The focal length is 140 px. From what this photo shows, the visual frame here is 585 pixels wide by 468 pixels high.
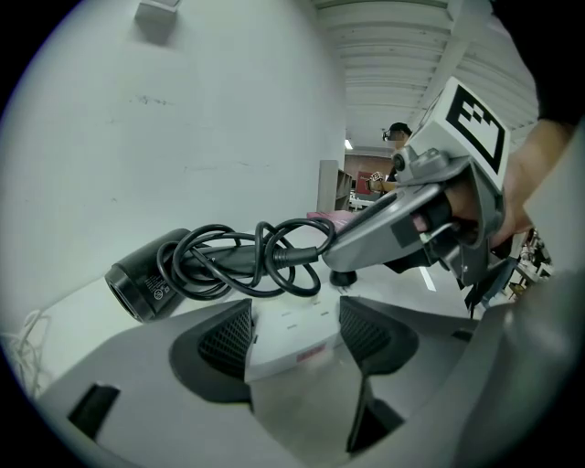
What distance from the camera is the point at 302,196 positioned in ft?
2.577

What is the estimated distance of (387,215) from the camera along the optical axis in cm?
8.3

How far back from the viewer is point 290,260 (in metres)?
0.111

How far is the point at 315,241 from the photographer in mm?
316

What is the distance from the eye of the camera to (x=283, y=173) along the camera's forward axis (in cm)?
58.2

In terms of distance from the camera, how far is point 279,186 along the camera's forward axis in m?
0.573

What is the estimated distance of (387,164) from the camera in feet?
16.707

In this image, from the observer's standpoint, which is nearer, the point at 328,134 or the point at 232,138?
the point at 232,138

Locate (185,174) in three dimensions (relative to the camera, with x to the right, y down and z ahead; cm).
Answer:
(-24.2, -13.2, 24.7)

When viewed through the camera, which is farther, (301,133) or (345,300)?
(301,133)

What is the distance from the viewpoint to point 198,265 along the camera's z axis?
0.109 m

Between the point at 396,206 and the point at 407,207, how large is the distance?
0.012 metres

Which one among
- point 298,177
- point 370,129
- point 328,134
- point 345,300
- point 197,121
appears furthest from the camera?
point 370,129

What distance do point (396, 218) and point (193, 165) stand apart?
0.377 m

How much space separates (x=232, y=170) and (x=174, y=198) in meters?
0.180

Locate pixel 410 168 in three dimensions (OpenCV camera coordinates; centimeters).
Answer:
(10.3, -5.7, 9.3)

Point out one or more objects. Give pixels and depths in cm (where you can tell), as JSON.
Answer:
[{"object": "white power strip", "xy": [292, 339]}, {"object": "plug", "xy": [343, 277], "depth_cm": 12.3}]

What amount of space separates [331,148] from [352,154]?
5662 millimetres
